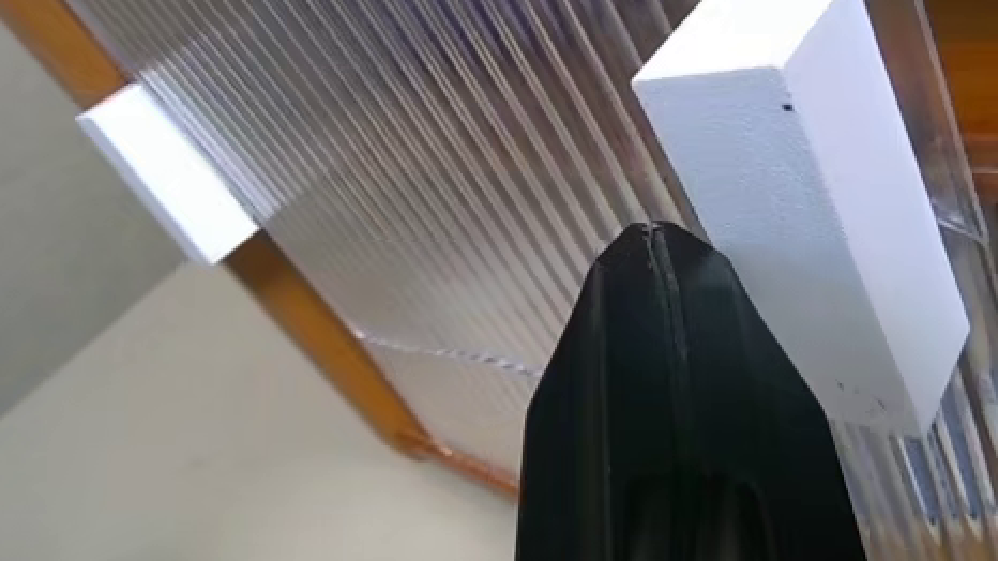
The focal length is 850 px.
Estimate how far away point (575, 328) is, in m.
0.088
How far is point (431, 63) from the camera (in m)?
0.168
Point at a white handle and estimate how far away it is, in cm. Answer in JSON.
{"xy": [810, 185], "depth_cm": 8.3}
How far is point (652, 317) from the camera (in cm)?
8.6
